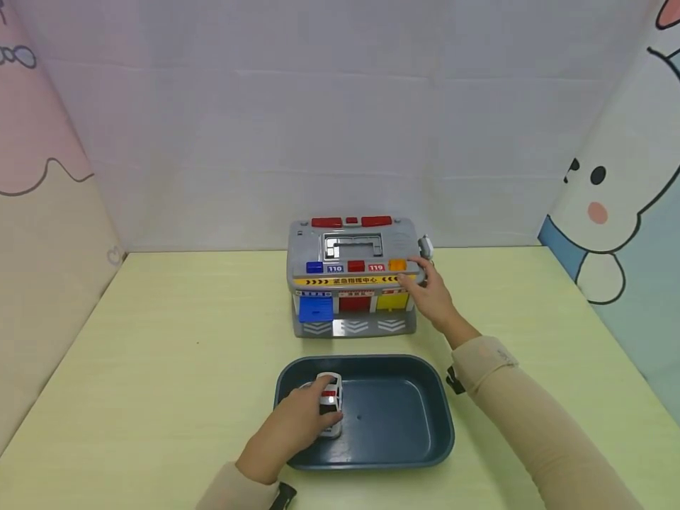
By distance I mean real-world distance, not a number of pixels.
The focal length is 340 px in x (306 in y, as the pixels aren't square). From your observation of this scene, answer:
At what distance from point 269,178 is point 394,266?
11.81 inches

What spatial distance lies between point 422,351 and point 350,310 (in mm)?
150

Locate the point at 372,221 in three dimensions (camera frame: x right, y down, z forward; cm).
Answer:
(6.0, -6.8, 62.4)

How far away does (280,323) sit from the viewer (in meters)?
0.651

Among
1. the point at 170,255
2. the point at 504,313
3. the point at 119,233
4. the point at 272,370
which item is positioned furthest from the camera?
the point at 170,255

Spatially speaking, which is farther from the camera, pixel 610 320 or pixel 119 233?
pixel 119 233

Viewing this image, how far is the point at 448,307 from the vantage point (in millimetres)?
514

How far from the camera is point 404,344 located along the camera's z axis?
23.92 inches

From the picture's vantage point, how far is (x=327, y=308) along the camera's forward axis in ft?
1.797

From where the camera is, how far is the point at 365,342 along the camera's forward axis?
612mm

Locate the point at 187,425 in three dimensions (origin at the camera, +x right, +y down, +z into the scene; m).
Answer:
(-0.228, 0.282, 0.500)

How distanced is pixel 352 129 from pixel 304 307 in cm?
35.9

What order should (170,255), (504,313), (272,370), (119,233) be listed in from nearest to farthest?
(272,370), (504,313), (119,233), (170,255)

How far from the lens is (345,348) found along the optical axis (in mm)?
604

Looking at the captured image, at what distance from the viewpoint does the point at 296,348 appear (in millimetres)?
606

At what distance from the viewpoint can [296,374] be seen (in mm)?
520

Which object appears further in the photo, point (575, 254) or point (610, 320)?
point (575, 254)

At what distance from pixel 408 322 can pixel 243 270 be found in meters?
0.398

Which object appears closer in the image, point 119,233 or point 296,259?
point 296,259

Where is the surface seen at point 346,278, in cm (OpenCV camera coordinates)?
(1.1, 4.4, 56.3)

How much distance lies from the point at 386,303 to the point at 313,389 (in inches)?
9.79

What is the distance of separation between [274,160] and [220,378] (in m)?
0.439

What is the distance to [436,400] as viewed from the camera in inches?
19.88
